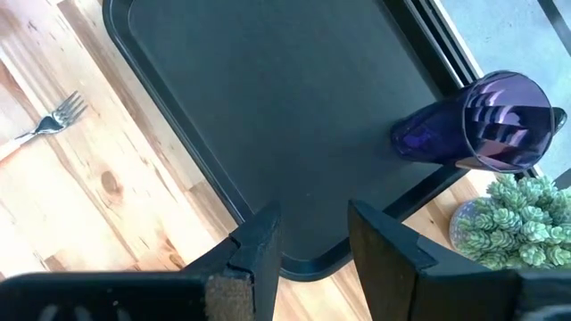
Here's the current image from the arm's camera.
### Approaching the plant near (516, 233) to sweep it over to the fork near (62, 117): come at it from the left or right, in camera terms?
right

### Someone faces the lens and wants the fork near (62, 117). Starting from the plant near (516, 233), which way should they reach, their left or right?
right

